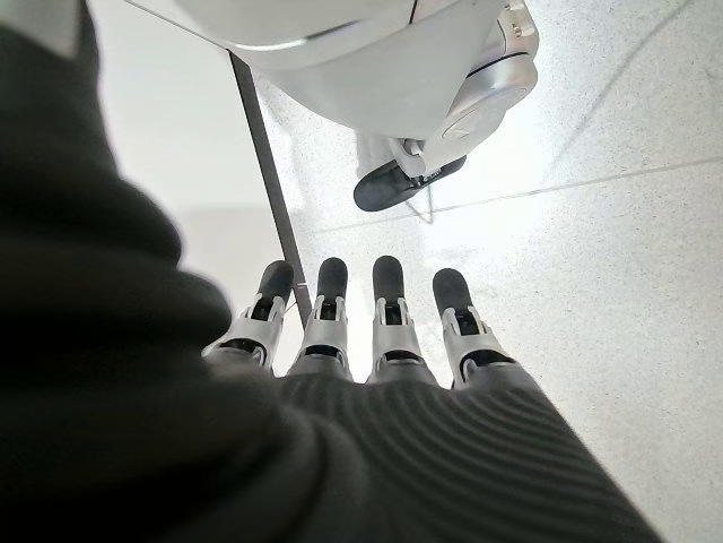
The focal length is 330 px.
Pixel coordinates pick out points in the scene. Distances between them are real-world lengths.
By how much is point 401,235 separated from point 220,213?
1.033 ft

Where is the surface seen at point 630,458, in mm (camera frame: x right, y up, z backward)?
(550, -339, -619)

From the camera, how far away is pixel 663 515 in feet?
2.10

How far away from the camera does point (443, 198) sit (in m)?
0.57

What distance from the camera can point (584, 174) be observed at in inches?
20.47

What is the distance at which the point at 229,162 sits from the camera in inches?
18.55

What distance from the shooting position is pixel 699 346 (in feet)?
1.79

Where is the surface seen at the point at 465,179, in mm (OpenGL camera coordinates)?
(219, 160, -560)

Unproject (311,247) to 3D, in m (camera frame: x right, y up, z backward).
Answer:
(-0.043, 0.053, -0.628)

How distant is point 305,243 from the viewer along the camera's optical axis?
0.63 metres

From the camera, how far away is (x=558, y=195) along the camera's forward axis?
536 mm

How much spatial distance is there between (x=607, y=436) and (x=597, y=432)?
0.02 m

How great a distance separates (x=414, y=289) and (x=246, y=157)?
36.7 cm

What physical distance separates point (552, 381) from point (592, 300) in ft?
0.53

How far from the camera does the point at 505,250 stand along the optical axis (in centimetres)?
57.5

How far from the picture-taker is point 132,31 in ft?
1.15

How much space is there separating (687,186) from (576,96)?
0.21 metres

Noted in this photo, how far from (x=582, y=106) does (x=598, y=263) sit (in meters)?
0.24
